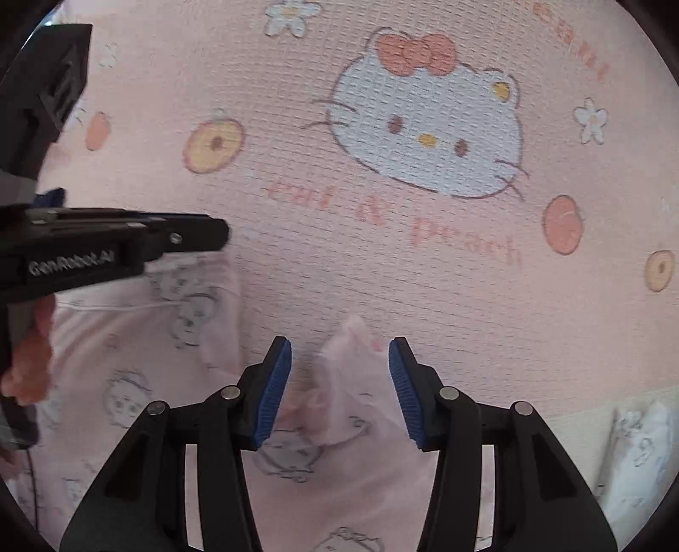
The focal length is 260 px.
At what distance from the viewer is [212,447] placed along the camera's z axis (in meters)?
0.052

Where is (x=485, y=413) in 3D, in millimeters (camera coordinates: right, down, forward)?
(48, 43, 68)

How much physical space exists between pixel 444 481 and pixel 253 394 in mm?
62

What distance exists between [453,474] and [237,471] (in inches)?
2.03

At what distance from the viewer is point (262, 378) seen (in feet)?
0.275

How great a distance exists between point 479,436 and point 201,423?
0.078 metres

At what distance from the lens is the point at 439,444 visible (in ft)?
0.205

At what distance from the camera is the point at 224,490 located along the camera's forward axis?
0.132 ft

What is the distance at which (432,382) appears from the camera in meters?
0.083

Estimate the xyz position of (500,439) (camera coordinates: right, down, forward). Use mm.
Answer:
(52, 50, 61)

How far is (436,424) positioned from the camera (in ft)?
0.217

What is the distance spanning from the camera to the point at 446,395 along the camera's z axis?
7.4 centimetres

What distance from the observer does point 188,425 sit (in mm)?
63

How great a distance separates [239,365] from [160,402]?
0.062 metres

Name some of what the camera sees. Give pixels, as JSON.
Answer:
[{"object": "blanket", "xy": [382, 255]}, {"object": "white printed cloth", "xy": [637, 437]}, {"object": "garment", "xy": [352, 382]}]
